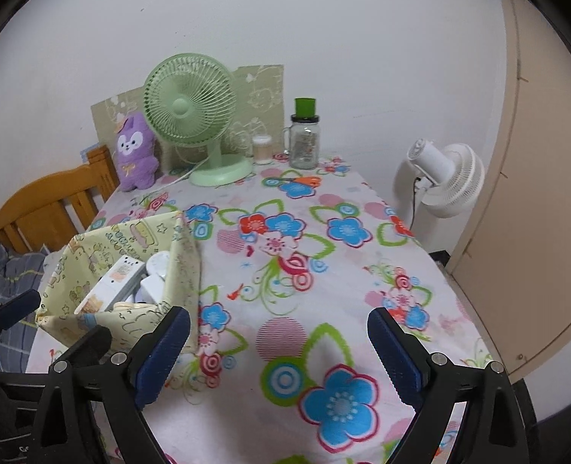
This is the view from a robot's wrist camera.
Check if pixel 156,184 is closer to camera than pixel 246,380.
A. No
B. Yes

A

How far is it from pixel 335,269 over to pixel 156,184?
A. 524 mm
B. 154 mm
C. 966 mm
D. 284 mm

A

Camera distance of pixel 248,421?
A. 168 mm
B. 360 mm

A

pixel 191,213 or pixel 330,292 nearer to camera
A. pixel 330,292
B. pixel 191,213

A

So how far away from us is pixel 387,125 in this picture?
A. 287 mm
B. 1070 mm
C. 690 mm
D. 445 mm

C

